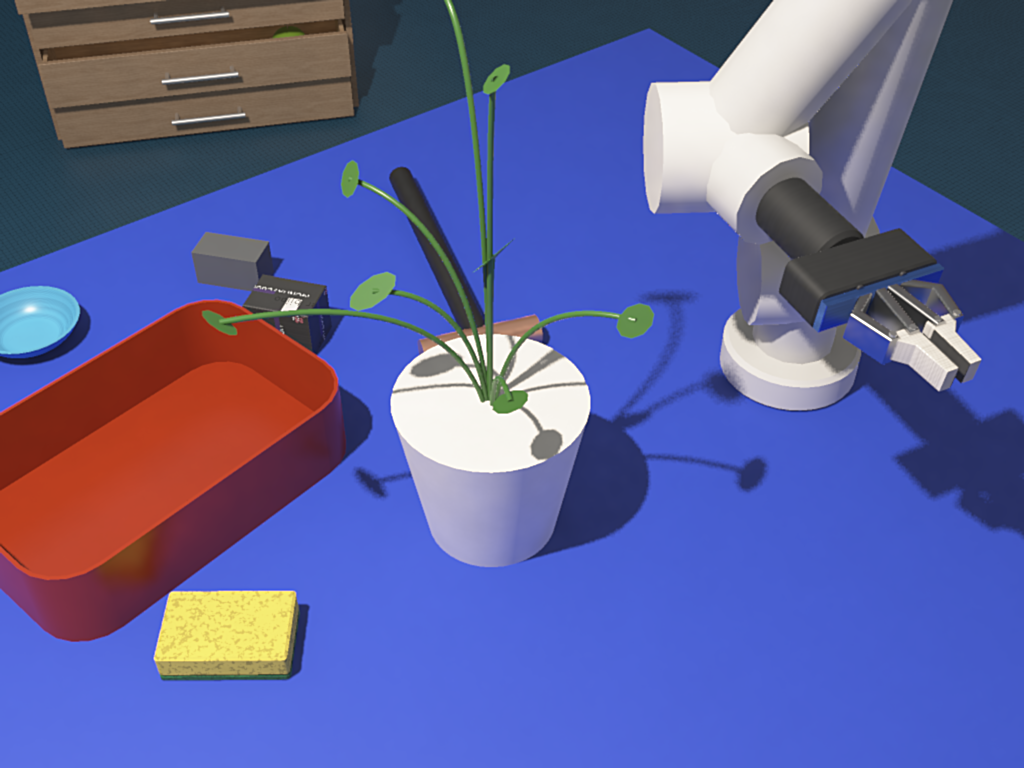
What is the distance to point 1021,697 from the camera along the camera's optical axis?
86.6 cm

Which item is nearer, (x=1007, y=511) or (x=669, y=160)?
(x=669, y=160)

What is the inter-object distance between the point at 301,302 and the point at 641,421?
31.9 centimetres

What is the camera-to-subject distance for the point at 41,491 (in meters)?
1.000

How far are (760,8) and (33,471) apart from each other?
8.065ft

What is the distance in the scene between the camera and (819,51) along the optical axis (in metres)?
0.790

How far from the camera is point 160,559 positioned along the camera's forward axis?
2.967ft

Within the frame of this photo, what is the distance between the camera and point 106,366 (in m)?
1.026

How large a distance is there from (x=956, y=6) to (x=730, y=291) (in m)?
2.211

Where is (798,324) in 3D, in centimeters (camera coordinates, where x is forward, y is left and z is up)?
(103.9, -24.0, 5.0)

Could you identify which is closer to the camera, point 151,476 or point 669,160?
point 669,160

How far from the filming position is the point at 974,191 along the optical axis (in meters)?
2.458

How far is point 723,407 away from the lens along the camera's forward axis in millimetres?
1078

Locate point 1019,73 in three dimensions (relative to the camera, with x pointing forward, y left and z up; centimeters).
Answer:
(280.2, -114.8, 70.2)

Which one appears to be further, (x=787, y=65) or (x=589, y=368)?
(x=589, y=368)

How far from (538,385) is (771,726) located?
0.946 feet

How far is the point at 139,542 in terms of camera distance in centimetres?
87.8
